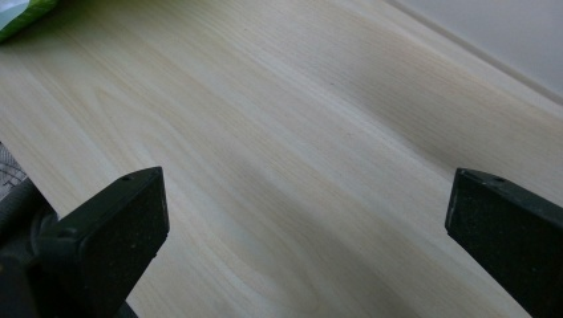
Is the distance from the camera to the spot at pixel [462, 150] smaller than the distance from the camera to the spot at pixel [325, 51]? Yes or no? yes
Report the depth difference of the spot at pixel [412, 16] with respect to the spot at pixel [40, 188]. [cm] approximately -2.4 cm
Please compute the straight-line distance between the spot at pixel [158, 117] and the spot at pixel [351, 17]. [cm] approximately 12.1 cm
